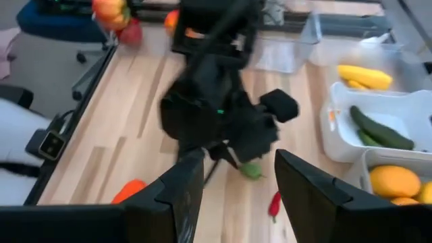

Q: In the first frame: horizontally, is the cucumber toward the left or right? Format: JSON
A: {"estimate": "right"}
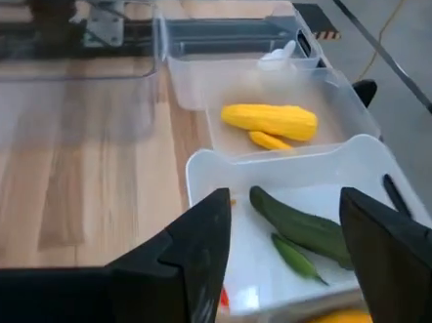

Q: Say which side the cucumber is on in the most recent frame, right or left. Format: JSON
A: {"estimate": "right"}
